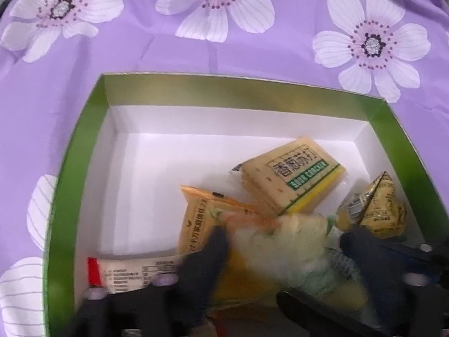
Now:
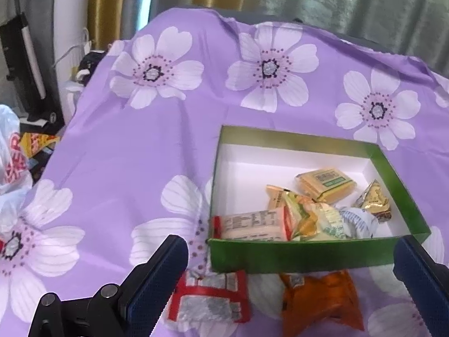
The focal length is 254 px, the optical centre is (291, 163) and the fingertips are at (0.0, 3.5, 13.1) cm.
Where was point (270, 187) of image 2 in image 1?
[188, 189]
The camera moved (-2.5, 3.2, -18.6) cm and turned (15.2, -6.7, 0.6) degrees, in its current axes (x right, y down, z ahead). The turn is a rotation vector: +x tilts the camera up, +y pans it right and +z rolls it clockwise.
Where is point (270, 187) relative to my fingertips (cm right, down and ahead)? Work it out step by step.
Same point in image 1: (188, 189)
Lens distortion: small
With the camera's turn undone = (188, 189) rotated by (-15.2, 6.7, -0.6) degrees = (217, 259)
Parallax in y = 259 − 187 = 72 px
Pixels from centre = 259 − 163 = 96 px
Depth = (focal length × move down − pixels from centre × move ahead) ÷ parallax = (254 × 3.2 − 96 × (-18.6)) ÷ 72 = (812.8 − (-1785.6)) ÷ 72 = 2598.4 ÷ 72 = 36.1 cm
Right of the camera = (x − centre x) × depth ÷ focal length = (270 − 291) × 36.1 ÷ 254 = -3.0 cm
Down from the camera = (y − centre y) × depth ÷ focal length = (187 − 163) × 36.1 ÷ 254 = 3.4 cm
From the fingertips = (right, down, depth) − fingertips = (-3.0, 3.4, 36.1) − (0.0, 3.5, 13.1) = (-3.0, -0.1, 23.0) cm
Would closing now pinch that exact spot? no
